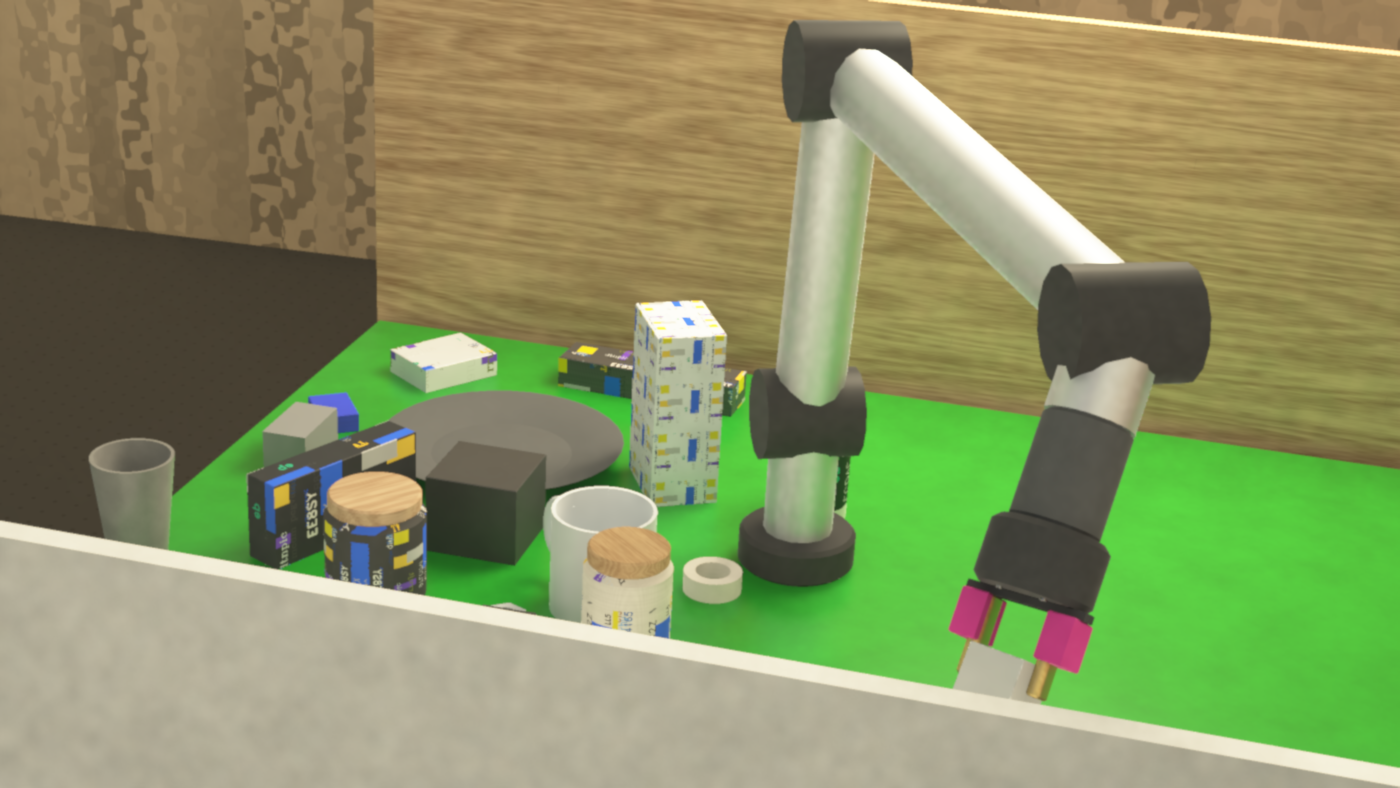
The real-world distance between the jar located at <376, 532> and the plate located at <516, 426> is approximately 0.4 m.
The real-world distance between the cup located at <134, 490> and the box located at <677, 402> is approximately 0.5 m.
The real-world distance between the spot at <612, 390> and the spot at <315, 415> is approximately 0.3 m.
The real-world distance between the spot at <848, 530> and the spot at <250, 416> is approximately 2.3 m.
The real-world distance between the spot at <449, 402> and the spot at <1182, 751> is approximately 1.1 m.
From the look of it, the plate located at <516, 426> is 2.1 m from the camera.
